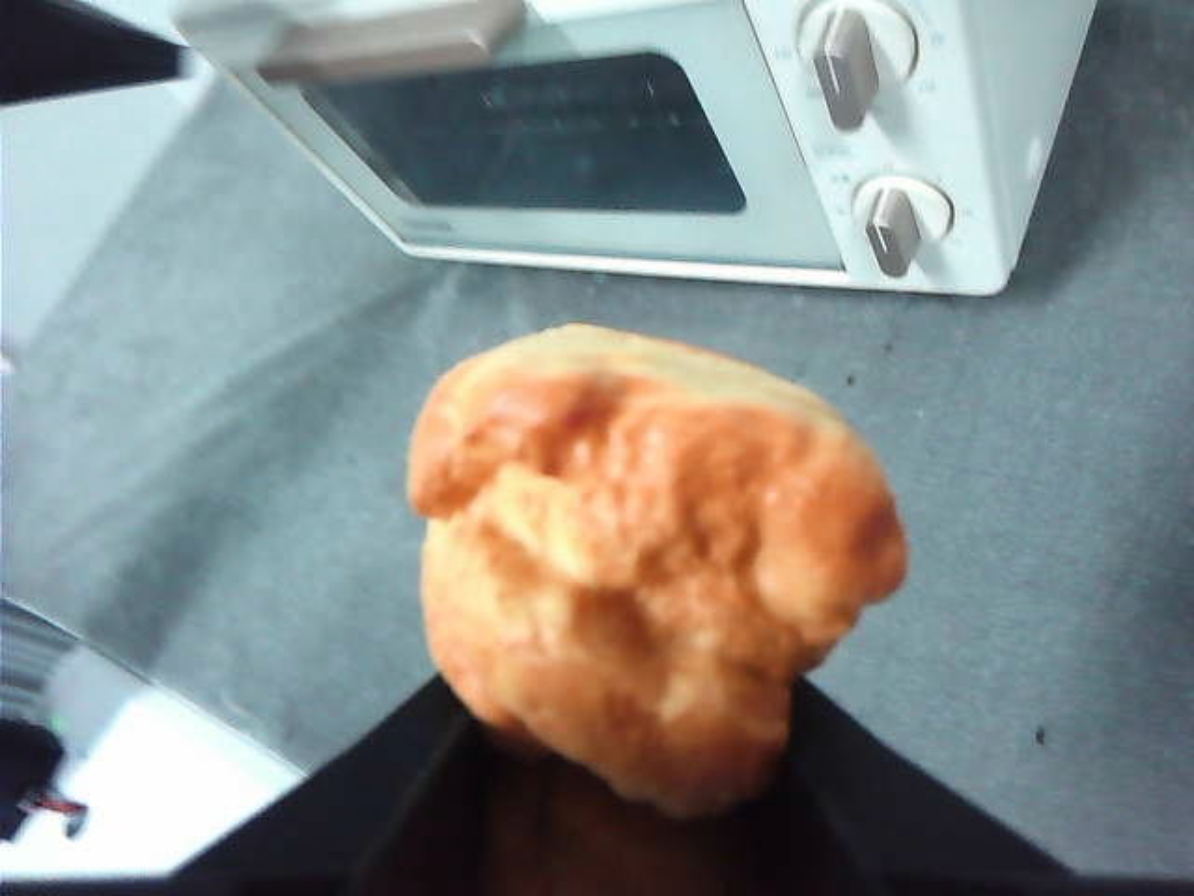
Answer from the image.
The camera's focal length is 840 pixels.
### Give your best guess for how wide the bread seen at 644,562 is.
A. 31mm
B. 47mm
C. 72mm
B.

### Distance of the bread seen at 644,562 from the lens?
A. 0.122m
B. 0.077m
B.

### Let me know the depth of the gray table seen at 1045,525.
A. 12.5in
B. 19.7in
A.

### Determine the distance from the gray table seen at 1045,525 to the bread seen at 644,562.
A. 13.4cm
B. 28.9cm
B.

